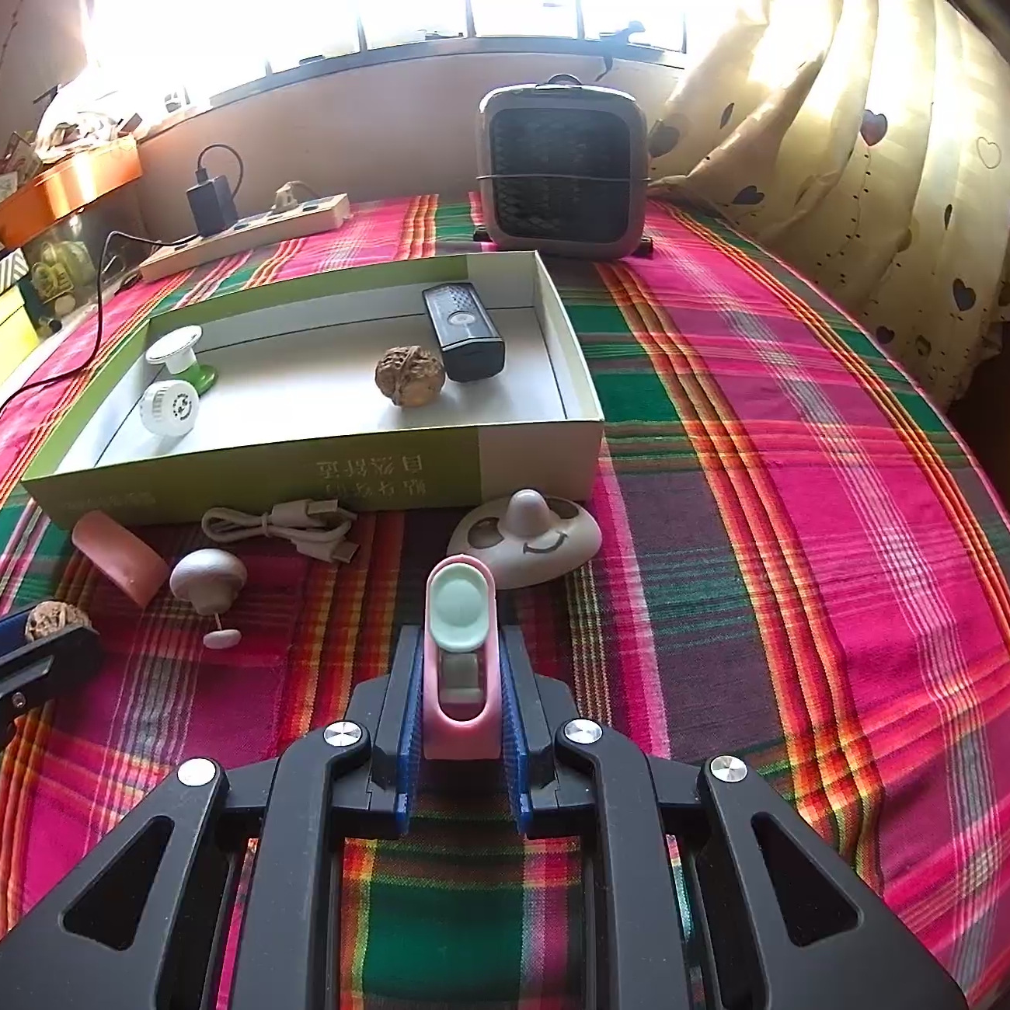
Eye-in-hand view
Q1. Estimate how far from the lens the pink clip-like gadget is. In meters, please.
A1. Approx. 0.114 m

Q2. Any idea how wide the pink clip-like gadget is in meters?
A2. Approx. 0.017 m

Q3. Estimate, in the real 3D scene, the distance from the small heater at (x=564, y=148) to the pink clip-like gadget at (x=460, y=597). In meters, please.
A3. Approx. 0.296 m

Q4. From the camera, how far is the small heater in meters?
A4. Approx. 0.235 m

